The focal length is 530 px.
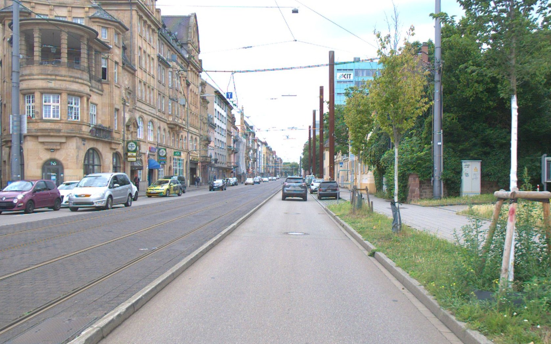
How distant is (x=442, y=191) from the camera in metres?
29.6

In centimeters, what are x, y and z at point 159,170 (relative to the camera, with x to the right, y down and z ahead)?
(-1471, -21, 6788)

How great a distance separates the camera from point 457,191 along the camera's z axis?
30355mm

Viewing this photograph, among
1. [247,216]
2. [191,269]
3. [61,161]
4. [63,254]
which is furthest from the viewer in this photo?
[61,161]

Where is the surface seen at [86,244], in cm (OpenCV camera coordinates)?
(-415, 152, 1180)

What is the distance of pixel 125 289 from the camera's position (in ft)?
22.8

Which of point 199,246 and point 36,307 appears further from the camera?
point 199,246

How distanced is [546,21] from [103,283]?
6325 millimetres

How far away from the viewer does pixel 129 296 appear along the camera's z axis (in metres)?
6.40

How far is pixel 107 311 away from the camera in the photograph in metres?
5.69

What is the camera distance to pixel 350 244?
516 inches

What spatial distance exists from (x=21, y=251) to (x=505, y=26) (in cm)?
936

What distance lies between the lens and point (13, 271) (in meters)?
8.28

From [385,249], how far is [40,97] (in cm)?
3497

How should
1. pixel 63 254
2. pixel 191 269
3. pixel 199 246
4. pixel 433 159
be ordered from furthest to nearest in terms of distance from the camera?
1. pixel 433 159
2. pixel 199 246
3. pixel 63 254
4. pixel 191 269

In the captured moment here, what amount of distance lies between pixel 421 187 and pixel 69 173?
25842 millimetres

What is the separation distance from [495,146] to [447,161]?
2.85 m

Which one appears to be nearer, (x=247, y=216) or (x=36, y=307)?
(x=36, y=307)

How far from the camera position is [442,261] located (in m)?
9.38

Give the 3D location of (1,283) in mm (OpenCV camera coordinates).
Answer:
(-3792, 1475, 7459)

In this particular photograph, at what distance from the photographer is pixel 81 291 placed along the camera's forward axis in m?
6.98

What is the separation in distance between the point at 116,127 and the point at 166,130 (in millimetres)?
21162

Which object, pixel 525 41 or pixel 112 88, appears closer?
pixel 525 41
